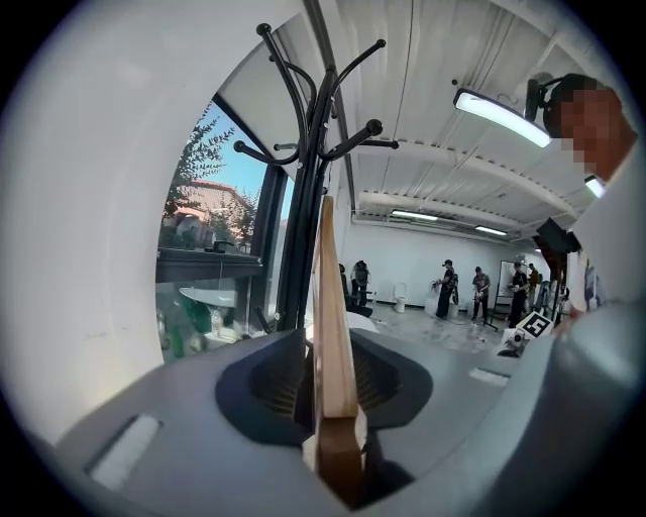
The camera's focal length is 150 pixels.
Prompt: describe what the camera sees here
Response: A fisheye view over a grey surface with an upright piece of wood in the middle, a black coat stand by a window, a person close by on the right, and several people standing in a large white room behind.

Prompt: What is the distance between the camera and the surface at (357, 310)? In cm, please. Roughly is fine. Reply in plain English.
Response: I'd estimate 234 centimetres.

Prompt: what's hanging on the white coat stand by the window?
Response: The coat stand is black, not white, and nothing seems to be hanging on it.

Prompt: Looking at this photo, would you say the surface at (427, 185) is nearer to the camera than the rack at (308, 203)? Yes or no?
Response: no

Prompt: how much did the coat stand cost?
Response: Can't tell from a photo.

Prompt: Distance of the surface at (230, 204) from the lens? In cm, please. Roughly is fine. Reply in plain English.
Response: That's 75 centimetres.

